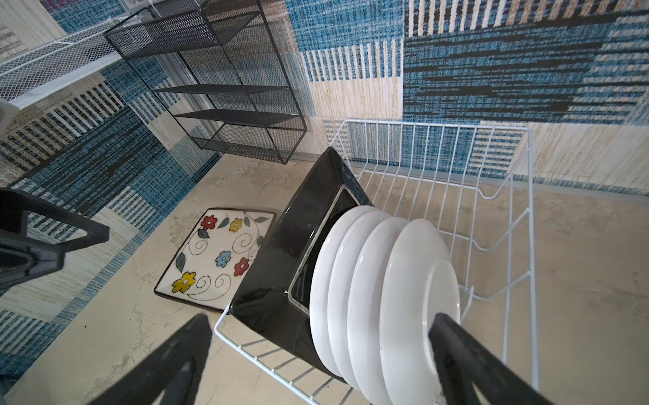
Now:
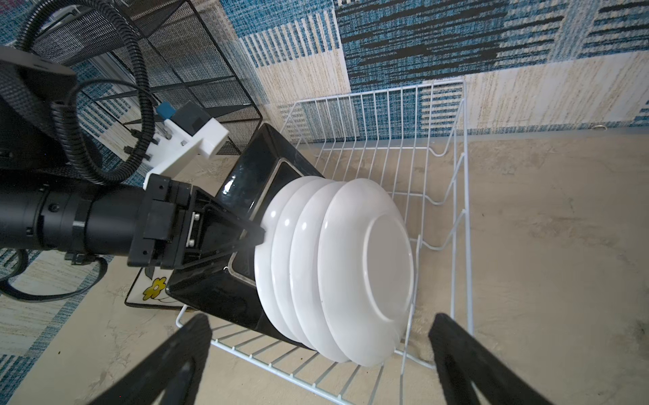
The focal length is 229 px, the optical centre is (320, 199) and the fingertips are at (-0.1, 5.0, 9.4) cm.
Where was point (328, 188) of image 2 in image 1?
[388, 224]
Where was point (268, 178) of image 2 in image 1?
[330, 203]
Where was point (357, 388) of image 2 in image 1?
out of view
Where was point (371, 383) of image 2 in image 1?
out of view
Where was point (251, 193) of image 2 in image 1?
[311, 216]
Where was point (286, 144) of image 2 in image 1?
[347, 172]
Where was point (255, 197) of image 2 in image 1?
[316, 221]
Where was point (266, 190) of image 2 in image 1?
[327, 215]
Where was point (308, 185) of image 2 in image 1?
[367, 216]
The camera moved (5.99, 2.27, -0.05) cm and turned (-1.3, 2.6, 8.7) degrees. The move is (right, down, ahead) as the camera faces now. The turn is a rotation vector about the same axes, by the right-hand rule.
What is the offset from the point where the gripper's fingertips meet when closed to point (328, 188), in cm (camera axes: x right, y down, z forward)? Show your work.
Match in image 1: (388, 224)
Lens distortion: small
With the camera's turn undone = (388, 224) rotated by (1.3, -2.6, -8.7) degrees = (379, 209)
Shift in x = 379 - 328 = 51 px
Pixels from centre = 379 - 320 = 59 px
Depth = (focal length * move right - pixels from centre * move ahead) / shift = (229 * 5.99 - 59 * (-0.05)) / 51 = (1371.71 - (-2.95)) / 51 = 1374.66 / 51 = 27.0 cm
Right of the camera ~ 0.8 cm
Down from the camera ~ -1.2 cm
Offset = (right, down, depth) - fingertips = (0.8, -1.2, 27.0) - (-0.1, 5.0, 9.4) = (0.9, -6.2, 17.6) cm
Between the fingers? no
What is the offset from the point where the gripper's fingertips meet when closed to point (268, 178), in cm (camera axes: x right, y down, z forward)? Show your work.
Match in image 1: (330, 203)
Lens distortion: small
With the camera's turn undone = (330, 203) rotated by (1.3, -2.6, -8.7) degrees = (320, 197)
Shift in x = 320 - 268 = 52 px
Pixels from centre = 320 - 320 = 0 px
Depth = (focal length * move right - pixels from centre * move ahead) / shift = (229 * 5.99 - 0 * (-0.05)) / 52 = (1371.71 - 0) / 52 = 1371.71 / 52 = 26.4 cm
Right of the camera ~ -6.1 cm
Down from the camera ~ -2.3 cm
Offset = (right, down, depth) - fingertips = (-6.1, -2.3, 26.4) - (-0.1, 5.0, 9.4) = (-6.0, -7.3, 17.0) cm
Between the fingers? no
